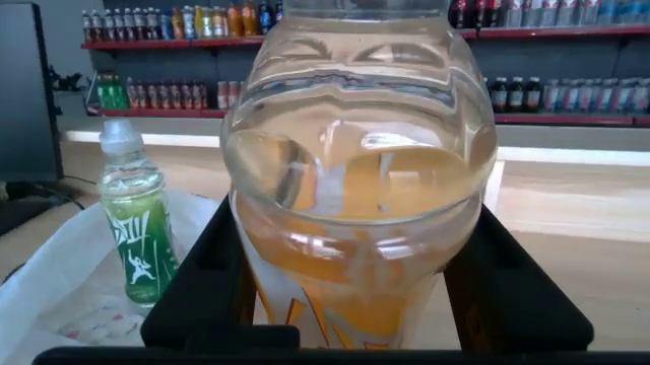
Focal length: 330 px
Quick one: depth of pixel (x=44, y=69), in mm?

It's 553 millimetres away.

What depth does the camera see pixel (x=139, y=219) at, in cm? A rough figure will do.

Approximately 37 centimetres.

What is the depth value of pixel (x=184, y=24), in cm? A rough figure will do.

It's 187 centimetres away.

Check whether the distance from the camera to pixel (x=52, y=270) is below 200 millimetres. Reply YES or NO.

NO

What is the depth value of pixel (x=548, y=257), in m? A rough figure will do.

Its depth is about 0.51 metres.

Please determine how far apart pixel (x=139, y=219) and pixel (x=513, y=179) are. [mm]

~546 millimetres

